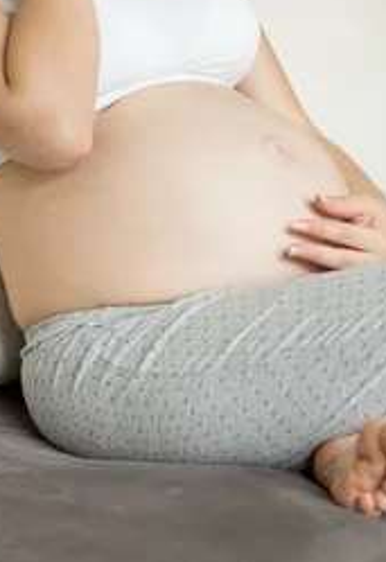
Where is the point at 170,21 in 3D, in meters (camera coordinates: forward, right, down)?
(2.22, -0.02, -0.26)

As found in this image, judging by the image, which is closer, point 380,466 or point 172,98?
point 380,466

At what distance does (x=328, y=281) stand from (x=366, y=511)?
256 millimetres

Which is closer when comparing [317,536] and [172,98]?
[317,536]

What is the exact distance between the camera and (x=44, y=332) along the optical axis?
2.08 metres

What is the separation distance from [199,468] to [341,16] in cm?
87

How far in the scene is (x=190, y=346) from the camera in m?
1.94

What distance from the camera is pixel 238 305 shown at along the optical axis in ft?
6.49

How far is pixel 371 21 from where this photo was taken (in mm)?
2649

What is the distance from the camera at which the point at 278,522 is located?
1768mm

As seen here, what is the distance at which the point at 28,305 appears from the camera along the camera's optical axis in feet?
6.94

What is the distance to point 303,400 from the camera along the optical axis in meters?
1.87

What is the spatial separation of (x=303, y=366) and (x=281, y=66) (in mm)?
647

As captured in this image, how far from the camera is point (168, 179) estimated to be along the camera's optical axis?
6.85 feet

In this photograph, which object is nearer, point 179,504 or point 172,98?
point 179,504

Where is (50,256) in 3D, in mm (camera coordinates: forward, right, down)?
(2088, -135, -24)

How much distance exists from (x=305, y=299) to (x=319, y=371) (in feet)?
0.32

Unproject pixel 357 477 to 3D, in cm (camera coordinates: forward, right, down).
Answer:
(179, 13, 16)

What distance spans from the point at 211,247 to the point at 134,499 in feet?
1.10

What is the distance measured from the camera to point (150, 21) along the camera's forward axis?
86.6 inches

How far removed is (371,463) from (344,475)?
0.05 m
